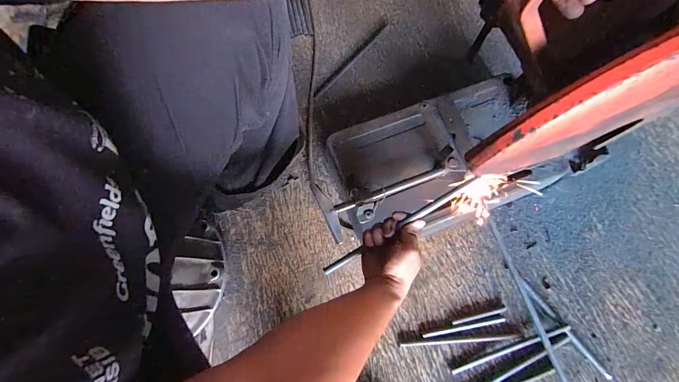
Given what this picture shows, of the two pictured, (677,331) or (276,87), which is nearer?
(276,87)

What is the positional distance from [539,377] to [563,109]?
0.575 metres

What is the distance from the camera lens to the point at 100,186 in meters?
0.204

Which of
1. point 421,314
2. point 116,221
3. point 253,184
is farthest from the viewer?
point 421,314

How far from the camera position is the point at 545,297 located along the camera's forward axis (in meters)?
0.642

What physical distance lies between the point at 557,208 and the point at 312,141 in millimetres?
557

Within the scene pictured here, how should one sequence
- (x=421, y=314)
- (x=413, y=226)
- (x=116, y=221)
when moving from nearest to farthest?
(x=116, y=221) < (x=413, y=226) < (x=421, y=314)

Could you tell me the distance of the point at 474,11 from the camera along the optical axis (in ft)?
2.755

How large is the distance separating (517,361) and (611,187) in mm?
439

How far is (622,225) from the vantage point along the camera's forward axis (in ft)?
2.256

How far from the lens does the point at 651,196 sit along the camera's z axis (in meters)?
0.703

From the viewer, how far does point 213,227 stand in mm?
668

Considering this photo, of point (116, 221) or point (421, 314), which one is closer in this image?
point (116, 221)

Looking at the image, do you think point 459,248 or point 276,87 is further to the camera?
point 459,248

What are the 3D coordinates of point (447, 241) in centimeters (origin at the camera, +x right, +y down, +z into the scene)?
(22.7, 10.7, 67.3)

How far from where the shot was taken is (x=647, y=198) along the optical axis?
703 millimetres

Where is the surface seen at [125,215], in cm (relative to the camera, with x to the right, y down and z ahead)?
(-15.4, 1.8, 23.1)

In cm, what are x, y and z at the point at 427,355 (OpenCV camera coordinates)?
(17.2, 31.9, 62.2)

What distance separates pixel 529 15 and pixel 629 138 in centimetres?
72.0

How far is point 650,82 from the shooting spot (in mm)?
245

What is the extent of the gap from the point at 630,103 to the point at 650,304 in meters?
0.608

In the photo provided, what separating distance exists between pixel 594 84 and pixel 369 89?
0.563 meters

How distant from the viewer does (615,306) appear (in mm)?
639
